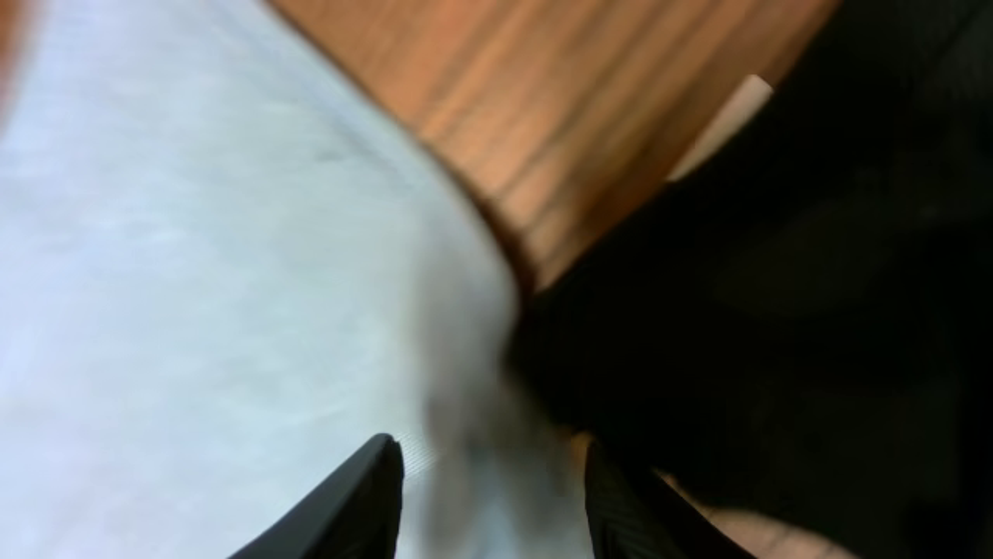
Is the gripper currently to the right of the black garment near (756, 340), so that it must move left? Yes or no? no
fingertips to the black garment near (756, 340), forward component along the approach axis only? 0.7 inches
